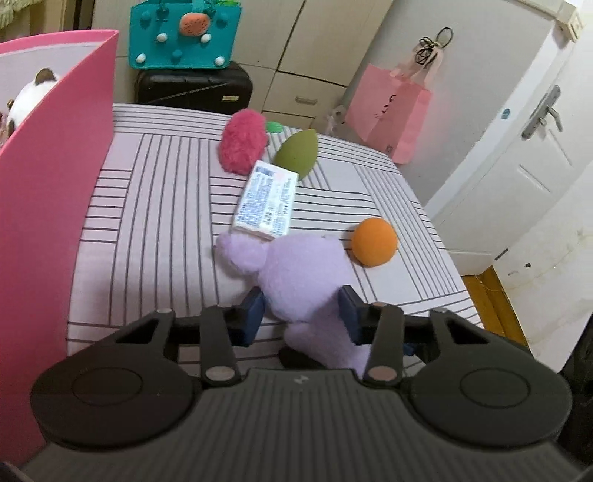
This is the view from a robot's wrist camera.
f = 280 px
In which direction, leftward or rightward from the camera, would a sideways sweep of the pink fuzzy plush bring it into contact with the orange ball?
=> rightward
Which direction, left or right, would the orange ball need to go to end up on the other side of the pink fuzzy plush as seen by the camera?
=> left
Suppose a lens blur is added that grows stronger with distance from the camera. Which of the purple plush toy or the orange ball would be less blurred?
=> the purple plush toy
